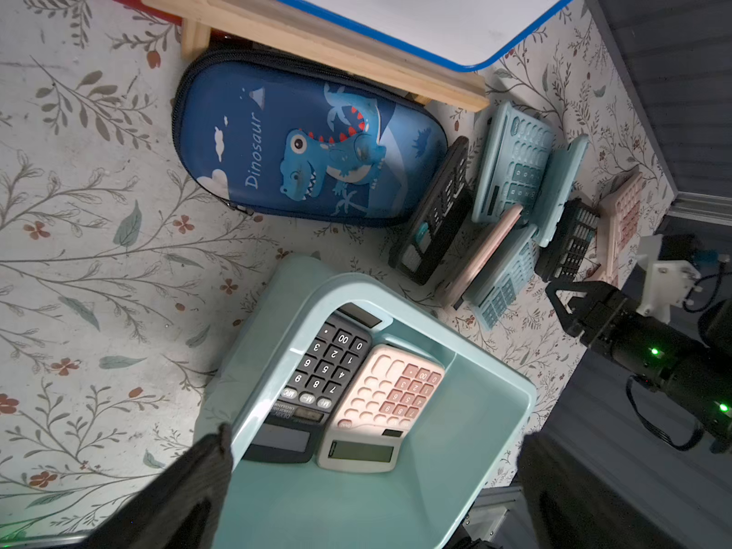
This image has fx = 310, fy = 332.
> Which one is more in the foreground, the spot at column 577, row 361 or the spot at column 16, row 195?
the spot at column 16, row 195
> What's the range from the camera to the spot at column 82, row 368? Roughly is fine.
about 10 inches
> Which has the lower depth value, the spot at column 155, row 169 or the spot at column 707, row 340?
the spot at column 155, row 169
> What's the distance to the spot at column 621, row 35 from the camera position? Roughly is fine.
about 17 inches
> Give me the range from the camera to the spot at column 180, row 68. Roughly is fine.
about 9 inches
